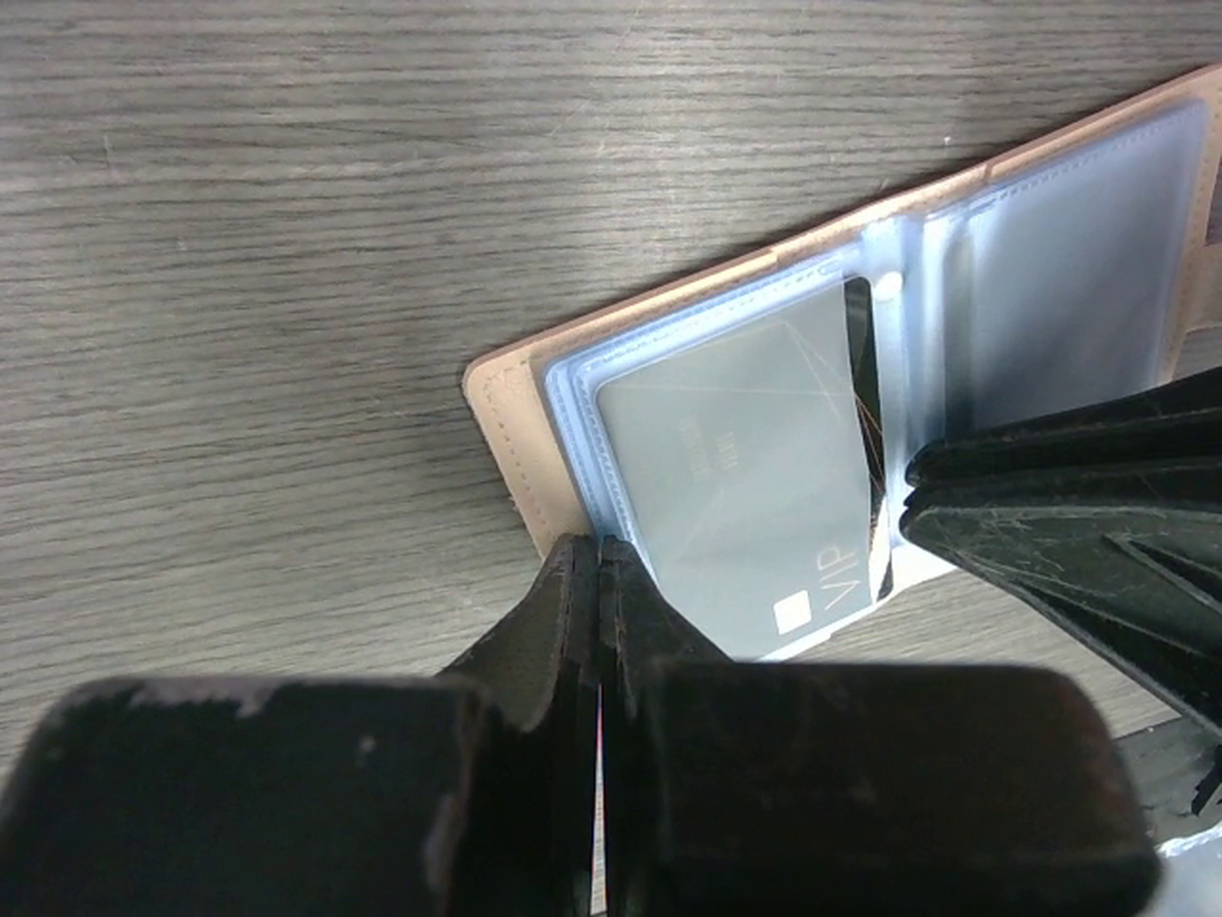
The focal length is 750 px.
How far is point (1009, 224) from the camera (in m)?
0.142
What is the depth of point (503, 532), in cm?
14.6
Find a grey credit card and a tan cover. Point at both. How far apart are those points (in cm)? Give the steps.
Grey credit card: pixel (745, 438), depth ≈ 14.6 cm
Tan cover: pixel (503, 383), depth ≈ 12.9 cm
Difference across the image ≈ 4.5 cm
Depth difference = 14.6 - 12.9 = 1.7 cm
Distance = √(difference across the image² + depth difference²) = √(4.5² + 1.7²) = 4.8 cm
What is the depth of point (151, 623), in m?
0.131
